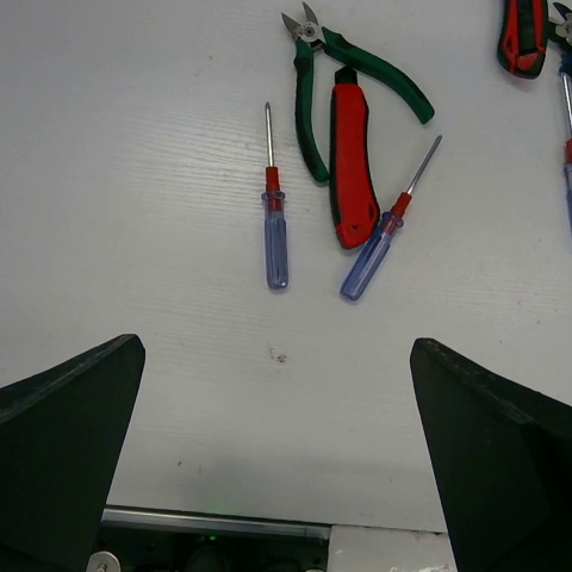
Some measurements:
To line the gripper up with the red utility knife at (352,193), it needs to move 0.05 m right.
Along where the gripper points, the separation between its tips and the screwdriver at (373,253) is 0.19 m.
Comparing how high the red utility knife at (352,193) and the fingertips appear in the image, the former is higher.
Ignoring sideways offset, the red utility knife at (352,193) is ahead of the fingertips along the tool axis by 0.23 m.
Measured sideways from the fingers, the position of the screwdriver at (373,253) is 0.07 m right.
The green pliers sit 0.34 m from the gripper's fingertips.
